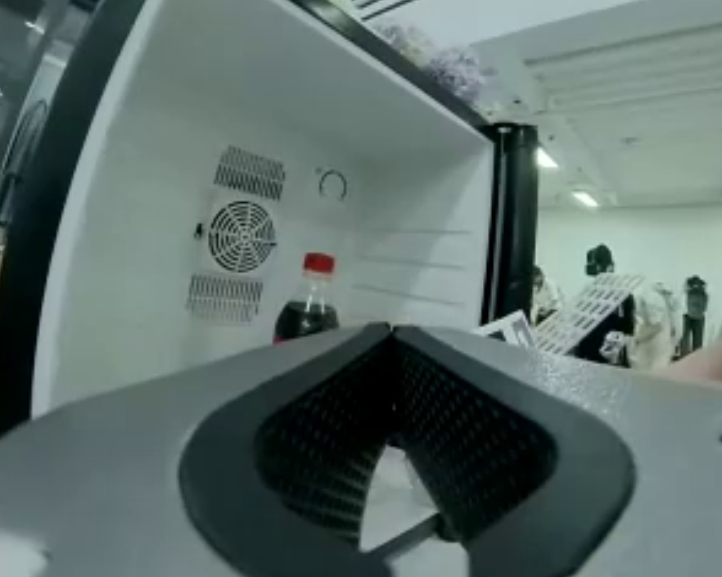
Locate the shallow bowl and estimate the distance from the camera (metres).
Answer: I don't see any shallow bowl in this image.
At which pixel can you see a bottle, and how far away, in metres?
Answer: (313,298), 0.368 meters
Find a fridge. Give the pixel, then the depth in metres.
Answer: (254,141), 0.410 meters
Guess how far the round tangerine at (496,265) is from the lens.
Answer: I don't see the round tangerine anywhere in the frame.
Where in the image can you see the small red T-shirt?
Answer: I can't answer that: there isn't a small red T-shirt in the photo.
